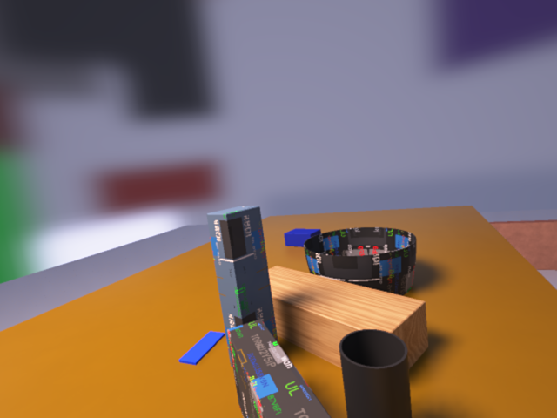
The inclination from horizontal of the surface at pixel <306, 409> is 0°.
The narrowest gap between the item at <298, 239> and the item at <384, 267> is 0.17 m.
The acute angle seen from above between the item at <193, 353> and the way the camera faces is 23°.
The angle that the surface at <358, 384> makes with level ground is 89°.
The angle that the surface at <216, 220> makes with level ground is 90°.
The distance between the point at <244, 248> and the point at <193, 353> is 0.16 m.
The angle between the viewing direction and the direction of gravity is 83°.
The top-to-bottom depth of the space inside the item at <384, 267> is 0.07 m.
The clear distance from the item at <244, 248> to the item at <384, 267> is 0.13 m.
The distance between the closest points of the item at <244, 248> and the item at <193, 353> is 0.04 m.
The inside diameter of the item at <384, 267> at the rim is 0.18 m.
